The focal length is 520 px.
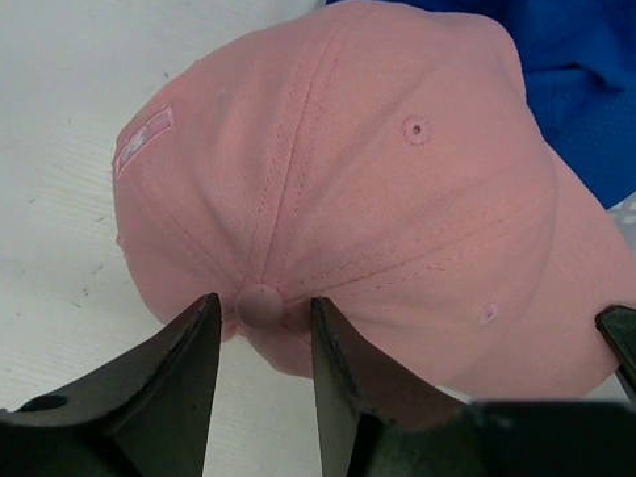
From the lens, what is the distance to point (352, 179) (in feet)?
0.491

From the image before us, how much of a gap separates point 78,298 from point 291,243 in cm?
25.5

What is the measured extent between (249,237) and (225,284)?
1.8cm

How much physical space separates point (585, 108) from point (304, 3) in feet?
0.524

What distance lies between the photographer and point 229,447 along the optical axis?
36.8 cm

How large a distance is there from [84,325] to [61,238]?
6.2 cm

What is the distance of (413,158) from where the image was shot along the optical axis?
15.5 cm

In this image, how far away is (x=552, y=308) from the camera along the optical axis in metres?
0.244

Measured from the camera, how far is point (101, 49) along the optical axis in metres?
0.353

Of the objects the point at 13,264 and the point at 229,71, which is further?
the point at 13,264

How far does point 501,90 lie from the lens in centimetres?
17.5

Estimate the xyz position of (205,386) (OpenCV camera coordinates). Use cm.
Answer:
(-2.3, 3.1, 10.6)

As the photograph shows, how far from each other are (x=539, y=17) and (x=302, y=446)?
312 millimetres

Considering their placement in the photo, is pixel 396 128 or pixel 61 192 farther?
pixel 61 192

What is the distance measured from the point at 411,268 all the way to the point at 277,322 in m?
0.043

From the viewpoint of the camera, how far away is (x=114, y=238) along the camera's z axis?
353mm

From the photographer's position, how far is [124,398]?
7.3cm

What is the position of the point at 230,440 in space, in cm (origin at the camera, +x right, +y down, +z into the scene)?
(-6.3, 14.7, 36.9)

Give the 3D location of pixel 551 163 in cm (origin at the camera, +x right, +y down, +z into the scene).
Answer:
(8.1, -2.6, 18.4)

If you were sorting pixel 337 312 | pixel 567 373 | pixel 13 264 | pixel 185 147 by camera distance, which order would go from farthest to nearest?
1. pixel 13 264
2. pixel 567 373
3. pixel 185 147
4. pixel 337 312

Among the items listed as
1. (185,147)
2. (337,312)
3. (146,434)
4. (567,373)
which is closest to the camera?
(146,434)

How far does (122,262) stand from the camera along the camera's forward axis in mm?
354

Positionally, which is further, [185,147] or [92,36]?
[92,36]
